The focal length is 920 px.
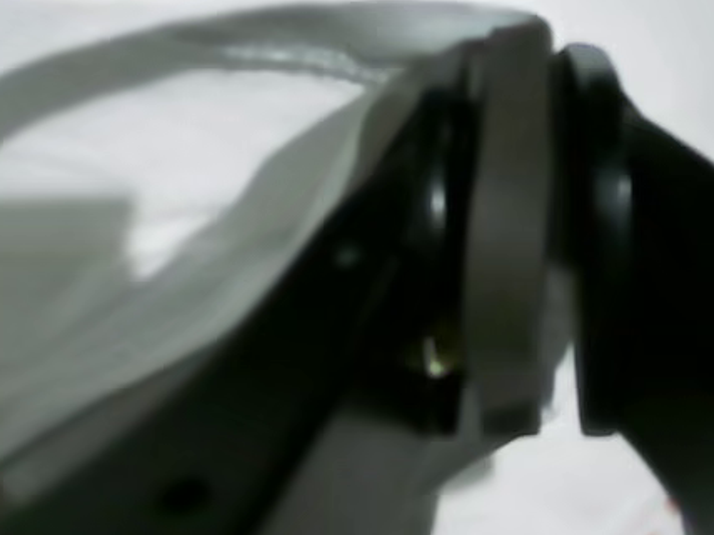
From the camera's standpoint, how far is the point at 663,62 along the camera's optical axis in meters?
0.354

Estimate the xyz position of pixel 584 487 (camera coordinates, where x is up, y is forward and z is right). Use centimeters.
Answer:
(-7.2, 30.4, 7.6)

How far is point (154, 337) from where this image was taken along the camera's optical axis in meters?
0.215

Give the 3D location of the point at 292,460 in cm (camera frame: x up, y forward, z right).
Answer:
(-1.2, 6.3, -0.4)

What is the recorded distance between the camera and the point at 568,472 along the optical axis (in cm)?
30.1

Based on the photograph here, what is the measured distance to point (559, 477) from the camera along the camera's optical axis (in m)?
0.299

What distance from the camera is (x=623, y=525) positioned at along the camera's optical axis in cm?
30.8

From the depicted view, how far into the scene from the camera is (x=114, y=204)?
0.222 m

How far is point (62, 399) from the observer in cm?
21.0

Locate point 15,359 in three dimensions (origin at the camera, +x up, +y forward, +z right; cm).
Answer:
(-1.7, 21.1, -6.8)

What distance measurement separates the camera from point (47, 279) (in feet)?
0.708

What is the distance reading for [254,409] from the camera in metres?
0.068
